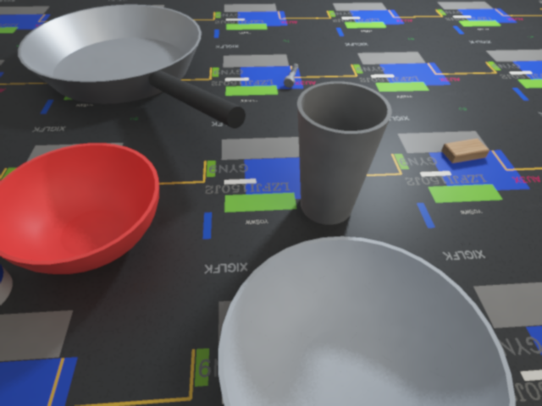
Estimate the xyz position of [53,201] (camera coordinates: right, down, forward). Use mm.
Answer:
(-203, -1, 360)

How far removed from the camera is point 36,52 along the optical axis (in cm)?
53.3

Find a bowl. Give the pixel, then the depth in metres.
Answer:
(76, 207), 0.368 metres

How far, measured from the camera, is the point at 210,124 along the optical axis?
0.473 m

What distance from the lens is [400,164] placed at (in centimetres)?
42.8

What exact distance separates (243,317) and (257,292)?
2.1 cm

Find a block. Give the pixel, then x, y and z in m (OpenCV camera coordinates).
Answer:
(465, 150), at (0.215, -0.058, 0.427)

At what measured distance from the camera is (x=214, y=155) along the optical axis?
0.433m

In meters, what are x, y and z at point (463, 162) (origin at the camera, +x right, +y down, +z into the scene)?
(0.215, -0.045, 0.431)

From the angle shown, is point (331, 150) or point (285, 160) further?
point (285, 160)

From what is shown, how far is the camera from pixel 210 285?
319 millimetres

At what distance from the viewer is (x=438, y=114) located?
1.628 ft

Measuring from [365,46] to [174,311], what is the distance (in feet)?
1.713

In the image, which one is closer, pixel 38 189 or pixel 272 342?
pixel 272 342

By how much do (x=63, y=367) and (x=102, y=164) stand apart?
183 millimetres

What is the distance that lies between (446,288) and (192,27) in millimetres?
502

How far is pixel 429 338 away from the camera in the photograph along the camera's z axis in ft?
0.902

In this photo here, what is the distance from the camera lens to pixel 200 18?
695 mm

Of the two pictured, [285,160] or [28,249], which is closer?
[28,249]
